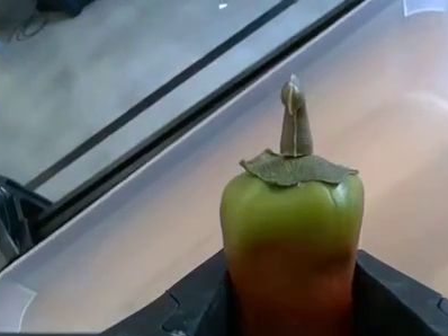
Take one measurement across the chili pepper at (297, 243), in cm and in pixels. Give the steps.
True span ≈ 3.3 cm
Endpoints: (224, 243), (358, 243)
Span in the image = 358 − 224 = 134 px
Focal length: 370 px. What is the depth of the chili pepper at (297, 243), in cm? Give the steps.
Depth = focal length × true span / span in the image = 370 × 3.3 / 134 = 9.1 cm
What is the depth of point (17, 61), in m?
2.209
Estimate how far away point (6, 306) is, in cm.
16.6
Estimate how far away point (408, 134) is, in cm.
20.0
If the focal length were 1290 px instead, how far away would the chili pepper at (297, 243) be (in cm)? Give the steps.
Depth = focal length × true span / span in the image = 1290 × 3.3 / 134 = 31.8 cm
